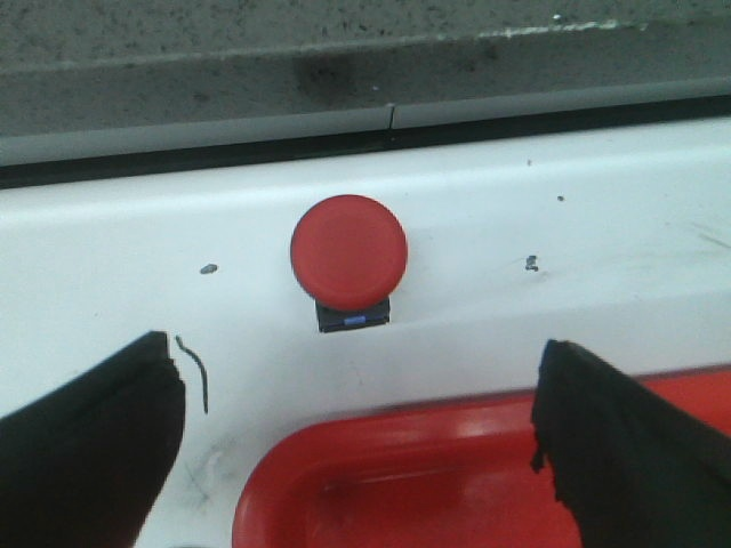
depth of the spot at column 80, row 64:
17.2 cm.
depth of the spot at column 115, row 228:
25.6 cm.
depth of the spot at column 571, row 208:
26.5 cm.
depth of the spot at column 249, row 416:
23.1 cm.
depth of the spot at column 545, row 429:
9.9 cm.
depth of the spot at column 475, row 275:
25.3 cm.
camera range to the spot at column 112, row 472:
7.9 cm.
